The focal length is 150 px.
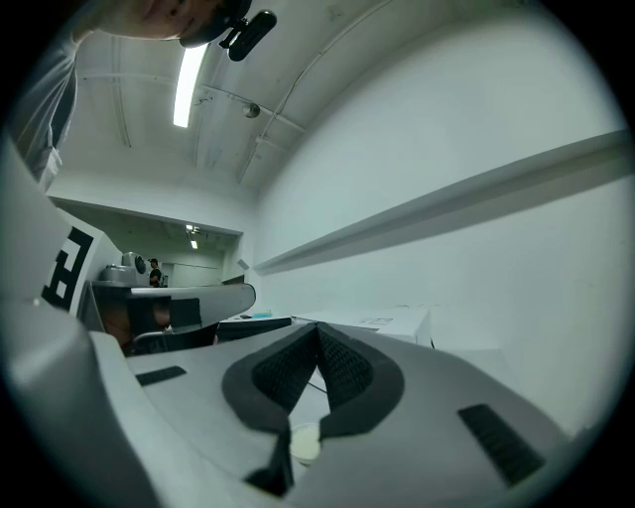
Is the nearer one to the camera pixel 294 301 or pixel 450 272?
pixel 450 272

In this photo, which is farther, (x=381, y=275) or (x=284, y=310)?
(x=284, y=310)

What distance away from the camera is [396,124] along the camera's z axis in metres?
0.649

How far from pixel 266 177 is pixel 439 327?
2954 mm

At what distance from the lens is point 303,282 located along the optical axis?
4.672 feet

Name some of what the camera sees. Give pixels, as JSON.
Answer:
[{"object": "bowl", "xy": [305, 444]}]

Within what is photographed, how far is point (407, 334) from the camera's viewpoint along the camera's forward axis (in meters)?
0.227

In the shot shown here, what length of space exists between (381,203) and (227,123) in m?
2.252

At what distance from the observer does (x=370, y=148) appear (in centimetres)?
79.0

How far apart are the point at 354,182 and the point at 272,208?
1369 millimetres

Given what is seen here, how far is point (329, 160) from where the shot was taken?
109.5 centimetres

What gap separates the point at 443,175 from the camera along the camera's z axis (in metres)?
0.479

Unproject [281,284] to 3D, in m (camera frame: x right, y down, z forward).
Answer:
(-0.440, 0.383, 1.780)

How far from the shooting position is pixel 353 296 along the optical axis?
96.1 centimetres

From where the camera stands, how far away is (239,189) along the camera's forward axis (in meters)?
2.525

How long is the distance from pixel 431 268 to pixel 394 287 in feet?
0.714

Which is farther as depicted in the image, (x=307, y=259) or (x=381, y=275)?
(x=307, y=259)

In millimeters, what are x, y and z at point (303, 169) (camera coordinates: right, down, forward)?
(-147, -862, 1425)
